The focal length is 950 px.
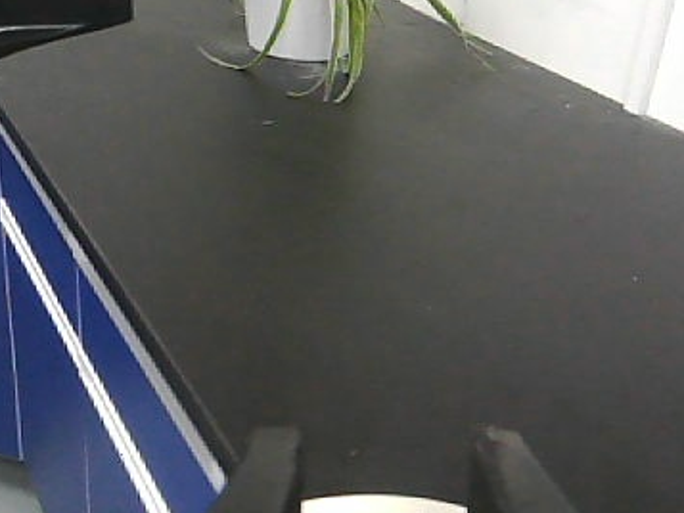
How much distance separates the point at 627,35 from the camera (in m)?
1.195

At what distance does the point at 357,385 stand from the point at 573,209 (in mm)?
379

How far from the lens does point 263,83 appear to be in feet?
3.759

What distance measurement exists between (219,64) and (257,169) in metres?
0.329

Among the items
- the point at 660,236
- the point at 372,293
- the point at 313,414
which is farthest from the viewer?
the point at 660,236

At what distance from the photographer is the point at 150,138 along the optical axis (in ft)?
3.162

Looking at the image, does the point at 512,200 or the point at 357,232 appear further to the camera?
the point at 512,200

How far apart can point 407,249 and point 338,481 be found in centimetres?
29.9

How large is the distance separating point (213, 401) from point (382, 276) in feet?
0.683

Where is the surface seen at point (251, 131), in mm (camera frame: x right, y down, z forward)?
(-94, -132, 1003)

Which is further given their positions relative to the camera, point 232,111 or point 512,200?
point 232,111

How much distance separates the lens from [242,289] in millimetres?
715

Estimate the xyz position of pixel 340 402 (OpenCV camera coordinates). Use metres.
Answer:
(-0.001, 0.093, 0.601)

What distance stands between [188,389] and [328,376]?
90 mm

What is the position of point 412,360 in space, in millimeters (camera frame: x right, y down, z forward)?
(49, 72, 651)

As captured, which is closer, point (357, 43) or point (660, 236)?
point (660, 236)

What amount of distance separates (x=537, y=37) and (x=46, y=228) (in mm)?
716

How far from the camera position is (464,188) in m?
0.924

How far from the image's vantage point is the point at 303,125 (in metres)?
1.034

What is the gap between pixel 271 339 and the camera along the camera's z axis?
65.8 centimetres

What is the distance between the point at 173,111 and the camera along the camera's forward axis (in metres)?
1.035

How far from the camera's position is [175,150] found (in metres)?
0.944

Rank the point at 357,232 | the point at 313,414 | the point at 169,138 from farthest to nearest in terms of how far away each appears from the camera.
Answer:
the point at 169,138 > the point at 357,232 > the point at 313,414
